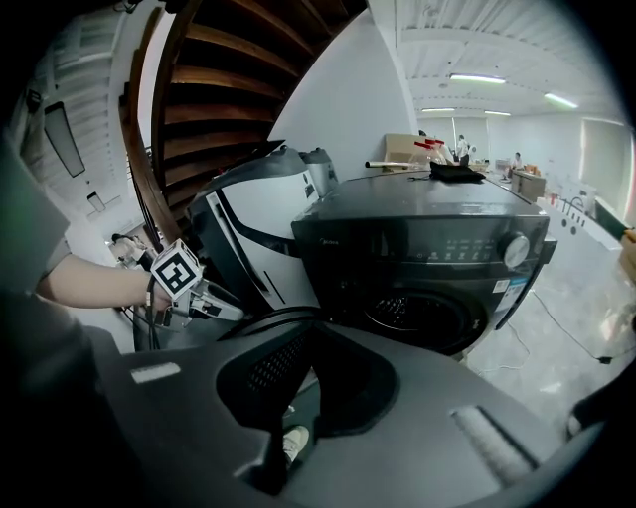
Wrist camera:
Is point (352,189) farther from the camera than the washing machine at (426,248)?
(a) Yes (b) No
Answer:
a
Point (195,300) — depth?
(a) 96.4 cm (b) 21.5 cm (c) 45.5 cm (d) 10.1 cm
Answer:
b
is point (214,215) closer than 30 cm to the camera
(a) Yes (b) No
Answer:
b
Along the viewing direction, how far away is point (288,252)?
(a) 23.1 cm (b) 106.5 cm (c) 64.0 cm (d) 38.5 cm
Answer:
c
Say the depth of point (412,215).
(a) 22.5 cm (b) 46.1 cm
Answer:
a
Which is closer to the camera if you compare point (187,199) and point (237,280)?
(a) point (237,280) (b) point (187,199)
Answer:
a
